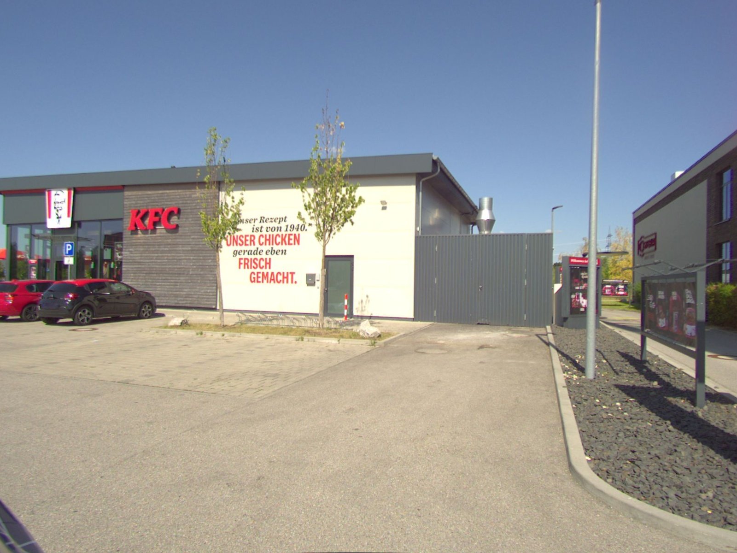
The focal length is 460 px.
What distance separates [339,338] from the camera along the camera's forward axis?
11037 mm

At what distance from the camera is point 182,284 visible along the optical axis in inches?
786

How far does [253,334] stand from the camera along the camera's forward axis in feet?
38.4

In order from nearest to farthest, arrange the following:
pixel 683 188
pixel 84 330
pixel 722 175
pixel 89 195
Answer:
1. pixel 84 330
2. pixel 722 175
3. pixel 89 195
4. pixel 683 188

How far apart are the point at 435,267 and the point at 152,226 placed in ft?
42.4

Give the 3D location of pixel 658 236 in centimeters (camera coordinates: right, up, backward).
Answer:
(1811, 244, -2927)

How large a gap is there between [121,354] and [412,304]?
9797mm

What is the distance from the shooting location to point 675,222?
25.6 metres

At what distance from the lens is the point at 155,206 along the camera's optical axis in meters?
20.6

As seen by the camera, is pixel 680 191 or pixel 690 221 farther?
pixel 680 191

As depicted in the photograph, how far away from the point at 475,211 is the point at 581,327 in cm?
1314

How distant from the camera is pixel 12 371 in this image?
740 centimetres

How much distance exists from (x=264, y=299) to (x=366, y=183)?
612 centimetres

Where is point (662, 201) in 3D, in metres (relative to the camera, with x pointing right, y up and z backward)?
(17.81, 4.43, -28.44)

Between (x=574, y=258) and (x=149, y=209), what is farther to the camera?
(x=149, y=209)

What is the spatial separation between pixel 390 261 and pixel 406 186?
2677 millimetres

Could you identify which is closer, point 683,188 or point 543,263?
point 543,263

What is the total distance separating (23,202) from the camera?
2374cm

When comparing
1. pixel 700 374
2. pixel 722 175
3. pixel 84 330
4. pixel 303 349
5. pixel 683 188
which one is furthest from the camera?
pixel 683 188

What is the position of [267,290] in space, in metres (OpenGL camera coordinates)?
(-4.09, -0.53, -18.51)

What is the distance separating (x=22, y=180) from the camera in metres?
23.4

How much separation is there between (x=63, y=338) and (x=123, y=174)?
11.6 m

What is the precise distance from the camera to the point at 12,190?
77.1 ft
